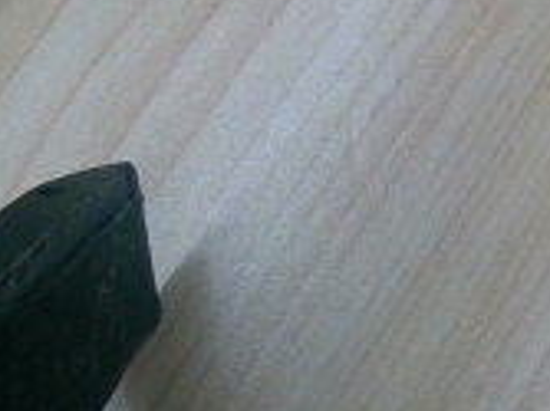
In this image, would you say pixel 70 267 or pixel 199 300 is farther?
pixel 199 300

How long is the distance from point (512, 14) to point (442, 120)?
23 mm

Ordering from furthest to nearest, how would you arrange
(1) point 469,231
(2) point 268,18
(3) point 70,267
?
(2) point 268,18
(1) point 469,231
(3) point 70,267

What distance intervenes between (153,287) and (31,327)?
0.03m

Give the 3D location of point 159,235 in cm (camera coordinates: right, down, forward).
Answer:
(-1.6, 0.4, 11.0)

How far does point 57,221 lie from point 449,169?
0.06 m

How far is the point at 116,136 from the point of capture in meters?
0.12

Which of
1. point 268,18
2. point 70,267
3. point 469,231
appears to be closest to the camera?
point 70,267

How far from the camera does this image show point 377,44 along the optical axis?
115 mm

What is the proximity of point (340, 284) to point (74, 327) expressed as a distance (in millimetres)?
37

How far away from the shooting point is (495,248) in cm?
9.9

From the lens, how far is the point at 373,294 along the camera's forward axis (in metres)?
0.10

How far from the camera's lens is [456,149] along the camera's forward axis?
0.11 metres

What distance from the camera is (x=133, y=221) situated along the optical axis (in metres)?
0.09

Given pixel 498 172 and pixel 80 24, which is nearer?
pixel 498 172

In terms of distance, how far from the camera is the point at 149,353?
0.10 metres

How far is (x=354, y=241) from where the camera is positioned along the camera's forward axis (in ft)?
0.34

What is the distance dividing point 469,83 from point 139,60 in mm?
53

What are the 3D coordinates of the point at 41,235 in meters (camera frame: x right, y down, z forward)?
(-0.022, 0.003, 0.076)

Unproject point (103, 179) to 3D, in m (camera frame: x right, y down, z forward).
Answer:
(-0.018, -0.003, 0.086)

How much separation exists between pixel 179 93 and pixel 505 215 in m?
0.05

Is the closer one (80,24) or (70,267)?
(70,267)

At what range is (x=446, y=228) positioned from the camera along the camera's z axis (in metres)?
0.10
